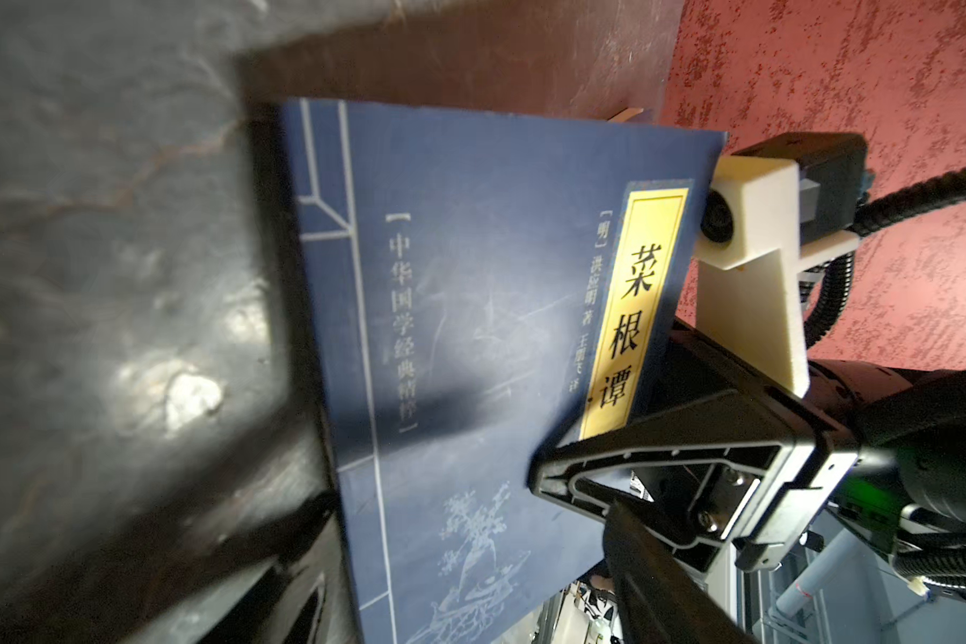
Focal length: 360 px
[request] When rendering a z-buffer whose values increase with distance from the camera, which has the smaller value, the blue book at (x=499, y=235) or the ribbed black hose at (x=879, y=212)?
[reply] the blue book
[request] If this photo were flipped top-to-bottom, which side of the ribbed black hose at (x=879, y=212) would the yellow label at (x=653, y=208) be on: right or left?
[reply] left
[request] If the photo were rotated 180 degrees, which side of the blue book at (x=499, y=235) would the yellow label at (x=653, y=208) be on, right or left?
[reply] left
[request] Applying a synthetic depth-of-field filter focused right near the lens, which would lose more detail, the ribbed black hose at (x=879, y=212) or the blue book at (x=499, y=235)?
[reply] the ribbed black hose
